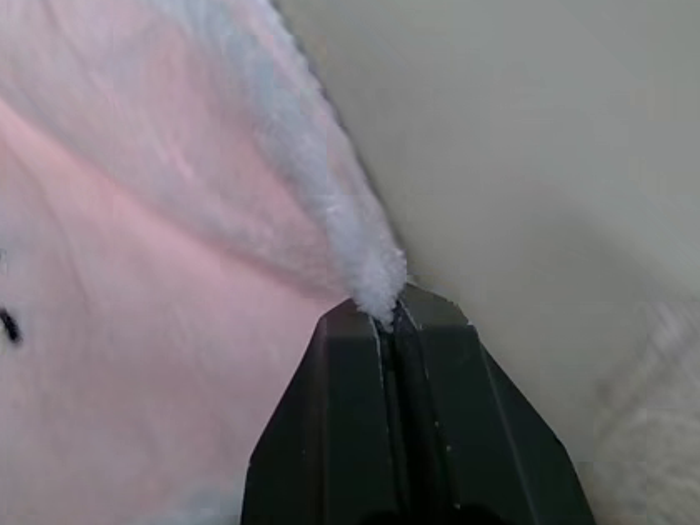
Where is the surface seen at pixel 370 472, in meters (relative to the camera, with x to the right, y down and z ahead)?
(0.002, 0.019, 0.061)

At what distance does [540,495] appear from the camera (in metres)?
0.061

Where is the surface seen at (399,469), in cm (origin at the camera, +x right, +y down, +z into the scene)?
(0.5, 2.1, 6.6)

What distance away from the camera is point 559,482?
63 millimetres

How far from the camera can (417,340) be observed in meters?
0.074

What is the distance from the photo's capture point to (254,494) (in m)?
0.061

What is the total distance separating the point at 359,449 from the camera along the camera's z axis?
0.205 feet

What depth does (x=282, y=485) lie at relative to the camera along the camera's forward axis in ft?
0.202

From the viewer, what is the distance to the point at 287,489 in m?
0.061

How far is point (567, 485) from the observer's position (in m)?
0.063

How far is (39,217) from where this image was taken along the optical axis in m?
0.123
